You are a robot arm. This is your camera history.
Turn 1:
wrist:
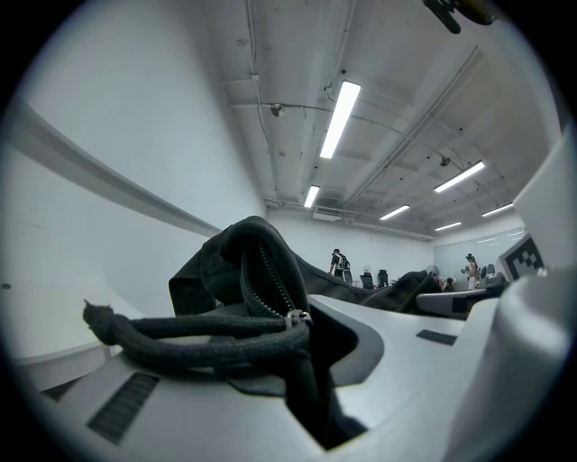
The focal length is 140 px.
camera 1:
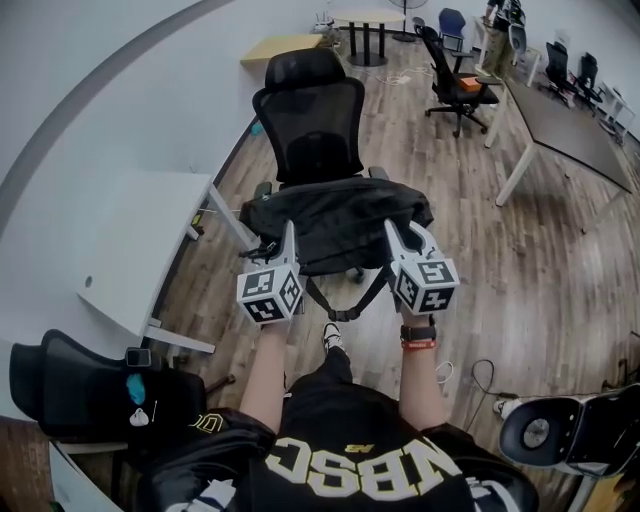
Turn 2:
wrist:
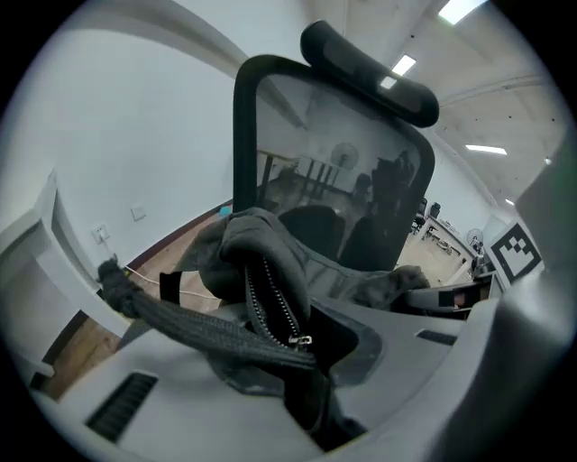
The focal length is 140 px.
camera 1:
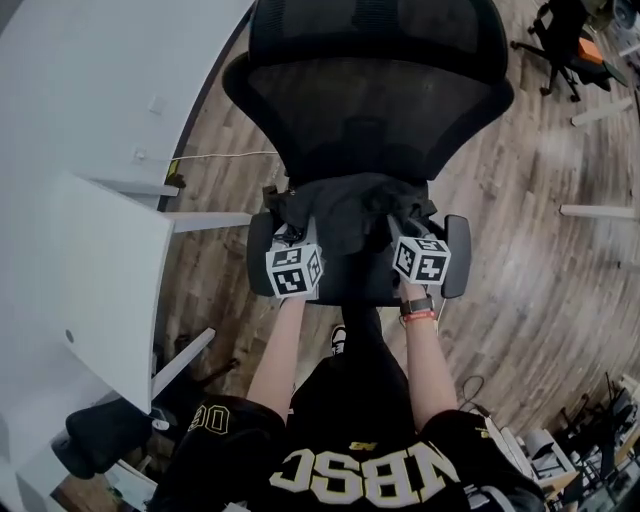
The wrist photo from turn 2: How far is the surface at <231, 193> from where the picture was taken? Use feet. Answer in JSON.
{"result_ft": 4.7}

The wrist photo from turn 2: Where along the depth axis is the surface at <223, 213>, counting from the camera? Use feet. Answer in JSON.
{"result_ft": 4.1}

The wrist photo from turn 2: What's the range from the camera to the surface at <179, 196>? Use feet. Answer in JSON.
{"result_ft": 2.7}

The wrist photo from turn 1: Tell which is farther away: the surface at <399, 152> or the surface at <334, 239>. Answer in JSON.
{"result": "surface at <334, 239>"}

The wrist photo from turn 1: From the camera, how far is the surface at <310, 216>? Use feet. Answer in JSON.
{"result_ft": 16.0}

